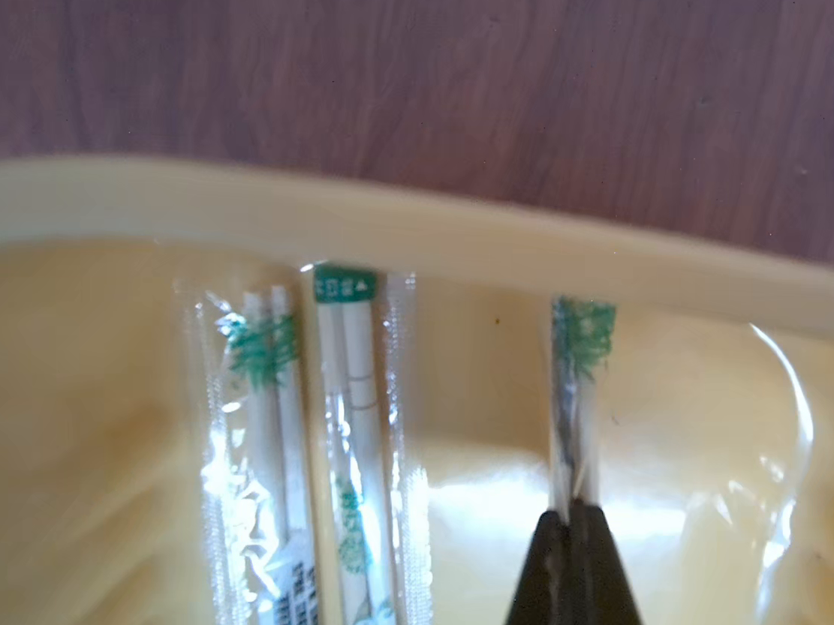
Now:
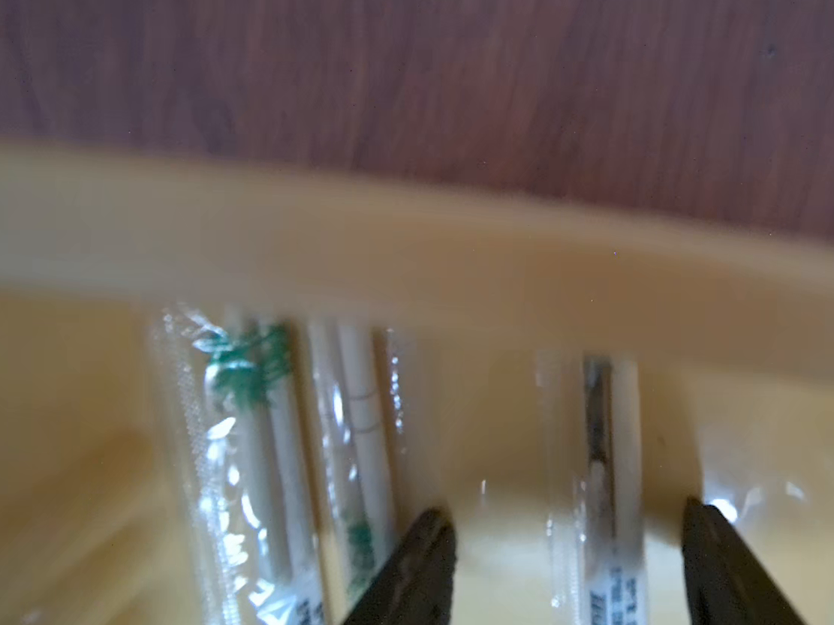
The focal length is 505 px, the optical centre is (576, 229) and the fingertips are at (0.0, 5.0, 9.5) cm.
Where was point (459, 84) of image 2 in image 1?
[452, 118]
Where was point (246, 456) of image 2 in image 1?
[255, 429]
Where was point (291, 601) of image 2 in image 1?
[287, 562]
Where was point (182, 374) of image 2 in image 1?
[207, 355]
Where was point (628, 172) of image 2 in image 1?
[590, 194]
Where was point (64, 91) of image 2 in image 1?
[109, 111]
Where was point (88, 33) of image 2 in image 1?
[136, 63]
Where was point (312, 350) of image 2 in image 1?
[320, 336]
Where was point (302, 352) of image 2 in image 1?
[309, 339]
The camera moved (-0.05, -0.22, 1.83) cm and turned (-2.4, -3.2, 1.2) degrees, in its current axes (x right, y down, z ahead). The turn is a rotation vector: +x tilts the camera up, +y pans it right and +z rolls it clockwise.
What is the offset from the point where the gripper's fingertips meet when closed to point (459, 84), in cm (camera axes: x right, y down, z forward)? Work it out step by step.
Same point in image 1: (452, 118)
Lens distortion: small
Corrected for the turn = (452, 118) rotated by (2.4, 3.2, -1.2) degrees = (478, 99)
Parallax in x = 478 − 459 = 19 px
Pixels from centre = 478 − 576 = -98 px
Depth = (focal length × move right − pixels from centre × move ahead) / parallax = (505 × (-0.05) − (-98) × 1.83) / 19 = (-25.25 − (-179.34)) / 19 = 154.09 / 19 = 8.1 cm
Right of the camera = (x − centre x) × depth / focal length = (459 − 576) × 8.1 / 505 = -1.9 cm
Down from the camera = (y − centre y) × depth / focal length = (84 − 229) × 8.1 / 505 = -2.3 cm
From the fingertips = (right, down, depth) − fingertips = (-1.9, -2.3, 8.1) − (0.0, 5.0, 9.5) = (-1.9, -7.3, -1.4) cm
Between the fingers? no
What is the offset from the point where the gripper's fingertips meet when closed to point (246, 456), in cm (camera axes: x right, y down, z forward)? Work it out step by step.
Same point in image 1: (255, 429)
Lens distortion: small
Corrected for the turn = (255, 429) rotated by (2.4, 3.2, -1.2) degrees = (302, 405)
Parallax in x = 302 − 246 = 56 px
Pixels from centre = 302 − 576 = -274 px
Depth = (focal length × move right − pixels from centre × move ahead) / parallax = (505 × (-0.05) − (-274) × 1.83) / 56 = (-25.25 − (-501.42)) / 56 = 476.17 / 56 = 8.5 cm
Right of the camera ≈ -5.6 cm
Down from the camera ≈ 3.6 cm
From the fingertips = (right, down, depth) − fingertips = (-5.6, 3.6, 8.5) − (0.0, 5.0, 9.5) = (-5.6, -1.4, -1.0) cm
Between the fingers? no
